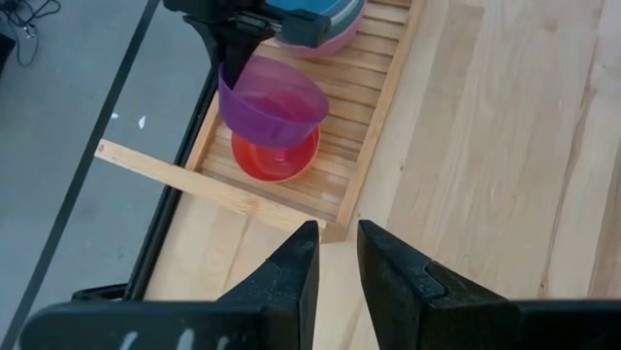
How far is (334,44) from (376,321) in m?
0.387

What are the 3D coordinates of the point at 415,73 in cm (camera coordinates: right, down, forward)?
(14.5, -14.8, 44.2)

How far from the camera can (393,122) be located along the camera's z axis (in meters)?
0.434

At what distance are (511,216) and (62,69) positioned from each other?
2.159 meters

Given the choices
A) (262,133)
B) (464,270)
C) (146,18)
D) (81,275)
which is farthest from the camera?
(146,18)

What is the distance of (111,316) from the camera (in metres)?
0.034

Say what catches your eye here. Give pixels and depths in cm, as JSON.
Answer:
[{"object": "low red-orange plastic bowl", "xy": [275, 158], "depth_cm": 44.1}]

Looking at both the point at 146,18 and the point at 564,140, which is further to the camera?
the point at 146,18

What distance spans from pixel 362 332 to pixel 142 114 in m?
1.532

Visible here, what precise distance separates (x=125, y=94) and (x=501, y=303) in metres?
1.860

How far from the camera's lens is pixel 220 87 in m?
0.327

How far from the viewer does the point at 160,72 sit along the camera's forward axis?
1549 millimetres

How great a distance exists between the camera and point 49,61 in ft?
5.608

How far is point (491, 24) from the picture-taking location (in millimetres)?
434

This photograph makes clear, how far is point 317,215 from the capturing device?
425 mm

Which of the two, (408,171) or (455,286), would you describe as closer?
(455,286)

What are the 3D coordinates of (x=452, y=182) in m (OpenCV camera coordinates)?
(0.181, 0.005, 0.405)

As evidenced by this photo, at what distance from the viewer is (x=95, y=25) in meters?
1.693
